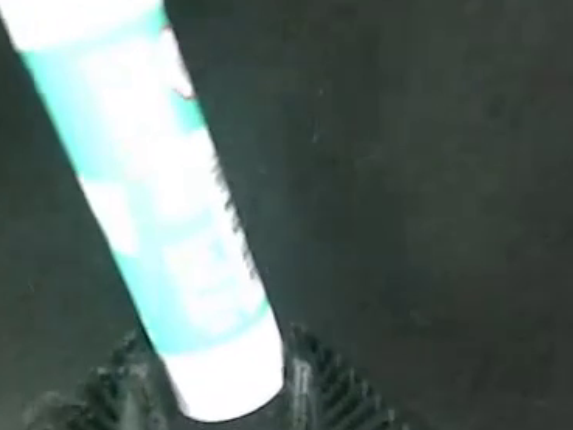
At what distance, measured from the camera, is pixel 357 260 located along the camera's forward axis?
20.4 cm

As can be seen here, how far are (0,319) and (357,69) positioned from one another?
11.9cm

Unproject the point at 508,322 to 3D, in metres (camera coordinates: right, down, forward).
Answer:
(0.068, 0.033, 0.217)

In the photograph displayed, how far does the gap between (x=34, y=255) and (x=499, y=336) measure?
0.456 feet

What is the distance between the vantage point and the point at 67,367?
0.649 ft

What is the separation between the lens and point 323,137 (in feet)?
0.640

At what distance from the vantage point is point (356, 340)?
21.0 centimetres

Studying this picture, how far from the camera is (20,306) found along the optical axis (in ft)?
0.627

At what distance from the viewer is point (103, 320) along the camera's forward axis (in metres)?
0.196

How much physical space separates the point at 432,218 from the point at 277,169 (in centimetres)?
4.8

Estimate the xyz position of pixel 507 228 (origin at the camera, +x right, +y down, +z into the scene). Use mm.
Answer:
(65, 4, 210)

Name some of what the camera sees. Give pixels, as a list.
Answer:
- teal-and-white stick [120,128]

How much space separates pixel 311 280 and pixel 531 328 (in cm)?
7.2

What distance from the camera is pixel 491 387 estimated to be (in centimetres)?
22.0

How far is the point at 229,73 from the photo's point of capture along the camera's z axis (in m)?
0.187
